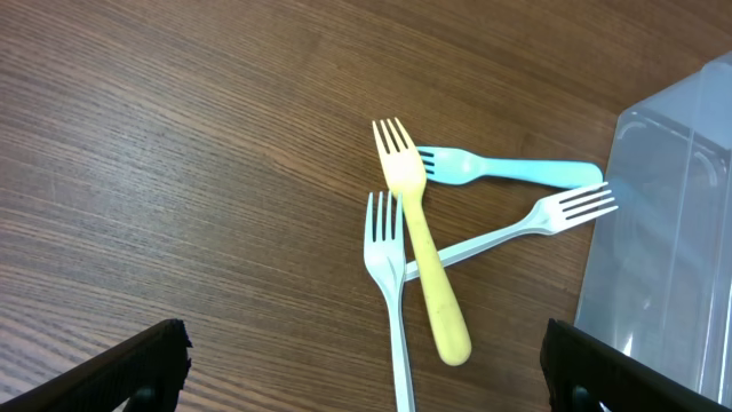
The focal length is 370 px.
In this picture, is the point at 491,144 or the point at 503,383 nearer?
the point at 503,383

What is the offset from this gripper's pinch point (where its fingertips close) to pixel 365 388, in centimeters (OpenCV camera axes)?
(0.0, 7.4, 12.5)

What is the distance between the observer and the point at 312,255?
0.746ft

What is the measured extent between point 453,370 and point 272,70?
22.6cm

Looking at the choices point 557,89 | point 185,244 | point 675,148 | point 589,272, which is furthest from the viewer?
point 557,89

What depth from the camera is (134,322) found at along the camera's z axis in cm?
20.0

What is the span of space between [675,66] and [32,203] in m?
0.488

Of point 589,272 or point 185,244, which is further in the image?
point 589,272

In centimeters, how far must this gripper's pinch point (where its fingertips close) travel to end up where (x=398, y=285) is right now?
13.8

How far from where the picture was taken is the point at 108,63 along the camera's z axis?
222 millimetres

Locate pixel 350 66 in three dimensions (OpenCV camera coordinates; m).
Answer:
(-0.011, -0.097, 0.256)

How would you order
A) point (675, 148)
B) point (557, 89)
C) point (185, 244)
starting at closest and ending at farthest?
1. point (185, 244)
2. point (675, 148)
3. point (557, 89)

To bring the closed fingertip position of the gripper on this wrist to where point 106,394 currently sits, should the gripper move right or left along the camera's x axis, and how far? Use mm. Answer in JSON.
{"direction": "left", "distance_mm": 46}

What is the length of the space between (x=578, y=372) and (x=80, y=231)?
23.8cm

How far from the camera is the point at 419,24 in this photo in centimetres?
27.5

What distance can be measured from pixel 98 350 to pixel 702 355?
0.302m

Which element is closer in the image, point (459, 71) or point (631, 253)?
point (631, 253)

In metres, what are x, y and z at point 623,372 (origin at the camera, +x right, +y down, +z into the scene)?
(0.046, 0.030, 0.066)

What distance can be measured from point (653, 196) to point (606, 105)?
97 mm

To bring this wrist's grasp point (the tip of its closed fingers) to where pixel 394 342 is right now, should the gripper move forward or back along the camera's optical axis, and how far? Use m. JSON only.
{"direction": "forward", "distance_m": 0.131}

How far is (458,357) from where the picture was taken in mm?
227

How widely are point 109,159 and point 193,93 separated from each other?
0.062 metres

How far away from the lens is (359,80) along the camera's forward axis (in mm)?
256

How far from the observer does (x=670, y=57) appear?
1.070 ft

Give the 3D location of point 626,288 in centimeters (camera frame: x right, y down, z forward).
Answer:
(16.6, 5.3, 23.5)

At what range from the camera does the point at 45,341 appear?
0.622ft

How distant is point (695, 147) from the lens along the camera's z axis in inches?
8.67
